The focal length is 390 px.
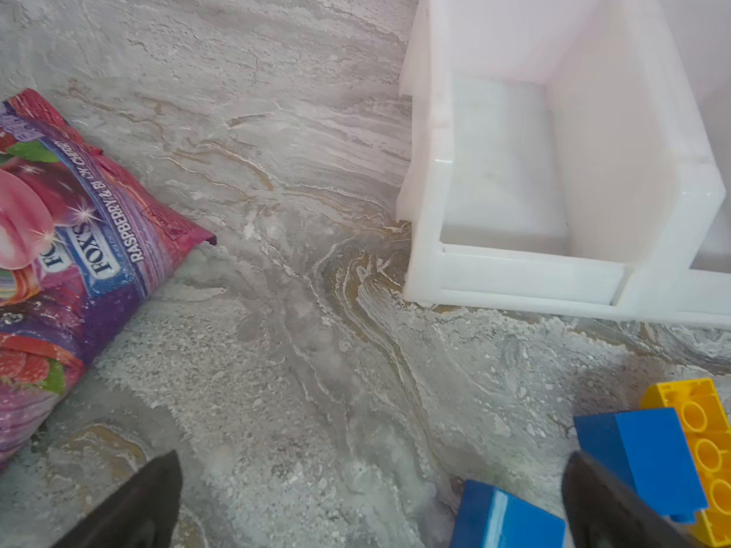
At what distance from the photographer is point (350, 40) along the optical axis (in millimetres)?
276

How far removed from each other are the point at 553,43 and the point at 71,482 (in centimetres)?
34.2

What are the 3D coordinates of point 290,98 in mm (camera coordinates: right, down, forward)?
(-48, -107, 252)

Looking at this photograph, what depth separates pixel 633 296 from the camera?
0.191 meters

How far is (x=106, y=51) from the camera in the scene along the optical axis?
0.808 feet

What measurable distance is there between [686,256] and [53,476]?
0.292 metres

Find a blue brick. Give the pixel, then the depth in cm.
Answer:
[506,544], 15.8 cm

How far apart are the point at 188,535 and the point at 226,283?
0.341 feet

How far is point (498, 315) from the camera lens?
221 millimetres

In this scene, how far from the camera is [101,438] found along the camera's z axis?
0.179 m

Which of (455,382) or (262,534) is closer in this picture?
(262,534)

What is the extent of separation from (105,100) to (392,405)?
9.24 inches

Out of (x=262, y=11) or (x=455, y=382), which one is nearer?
(x=455, y=382)

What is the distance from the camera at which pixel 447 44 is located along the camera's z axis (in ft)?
0.582

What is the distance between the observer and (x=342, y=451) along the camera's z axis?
0.189 metres

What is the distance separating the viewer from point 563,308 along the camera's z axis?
0.636 feet

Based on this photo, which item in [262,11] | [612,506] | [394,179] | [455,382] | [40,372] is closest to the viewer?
[612,506]

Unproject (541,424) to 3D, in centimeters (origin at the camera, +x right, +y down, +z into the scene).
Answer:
(9.0, 7.1, 20.5)
